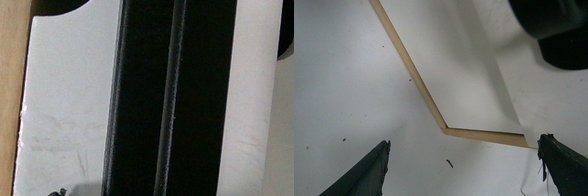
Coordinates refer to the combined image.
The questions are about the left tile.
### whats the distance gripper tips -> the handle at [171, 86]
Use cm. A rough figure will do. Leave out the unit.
3

